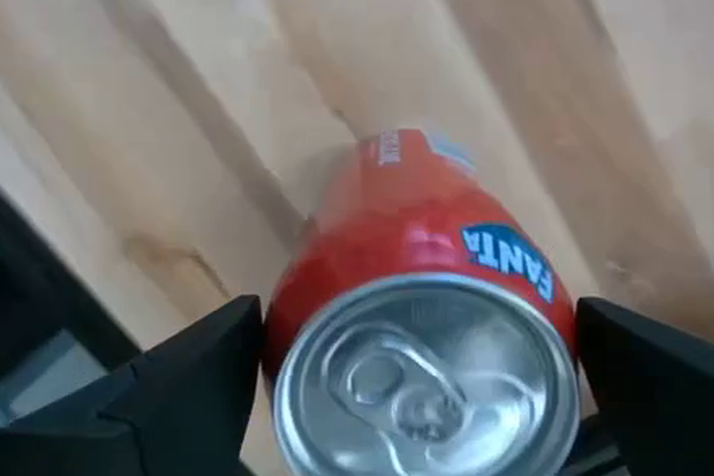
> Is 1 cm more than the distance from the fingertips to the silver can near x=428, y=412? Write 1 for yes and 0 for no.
0
